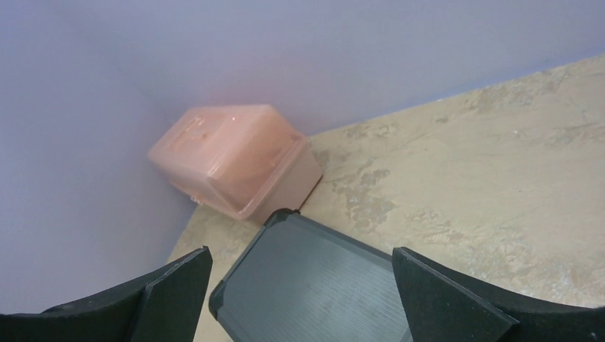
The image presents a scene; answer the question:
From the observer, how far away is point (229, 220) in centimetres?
81.1

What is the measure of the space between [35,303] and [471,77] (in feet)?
3.234

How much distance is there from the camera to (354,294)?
0.375 metres

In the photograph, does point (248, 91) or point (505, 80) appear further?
point (248, 91)

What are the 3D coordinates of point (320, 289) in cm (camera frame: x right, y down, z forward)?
(2.3, 15.4, 40.8)

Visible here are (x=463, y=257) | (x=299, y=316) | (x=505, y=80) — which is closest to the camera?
(x=299, y=316)

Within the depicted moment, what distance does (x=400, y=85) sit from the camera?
26.75 inches

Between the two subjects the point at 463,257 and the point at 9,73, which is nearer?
the point at 463,257

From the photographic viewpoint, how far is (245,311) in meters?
0.452

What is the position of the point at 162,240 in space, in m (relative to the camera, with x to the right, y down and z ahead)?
(-0.387, 0.193, 0.876)

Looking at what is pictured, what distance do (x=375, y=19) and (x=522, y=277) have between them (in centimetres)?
48.8

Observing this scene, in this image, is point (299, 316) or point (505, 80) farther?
point (505, 80)

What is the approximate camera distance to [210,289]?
0.672 meters

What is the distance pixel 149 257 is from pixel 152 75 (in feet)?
1.610

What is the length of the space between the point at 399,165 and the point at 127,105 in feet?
2.427

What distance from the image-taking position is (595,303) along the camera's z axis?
32.6 cm

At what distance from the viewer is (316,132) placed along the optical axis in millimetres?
851

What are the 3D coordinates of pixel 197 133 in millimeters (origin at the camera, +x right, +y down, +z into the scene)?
(-232, -83, 706)

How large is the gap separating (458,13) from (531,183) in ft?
1.032

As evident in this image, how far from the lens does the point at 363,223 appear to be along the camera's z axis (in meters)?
0.566

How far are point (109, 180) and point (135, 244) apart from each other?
0.176 meters

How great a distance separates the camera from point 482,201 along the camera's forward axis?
46.9cm

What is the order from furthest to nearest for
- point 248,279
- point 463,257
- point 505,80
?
point 505,80 > point 248,279 > point 463,257
